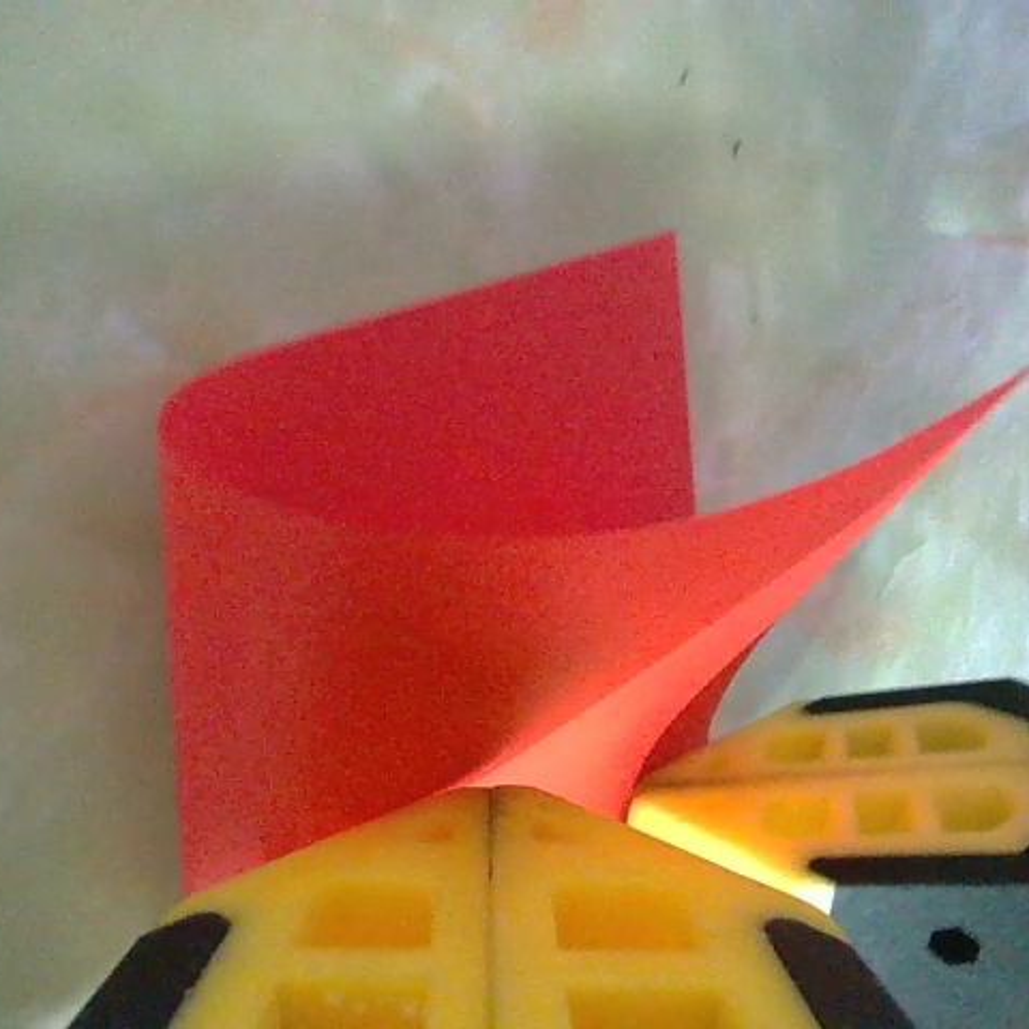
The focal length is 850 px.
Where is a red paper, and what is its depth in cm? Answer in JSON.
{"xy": [446, 577], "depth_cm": 9.0}
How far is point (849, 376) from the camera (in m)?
0.174
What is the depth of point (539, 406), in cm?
11.0
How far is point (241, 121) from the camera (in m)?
0.079
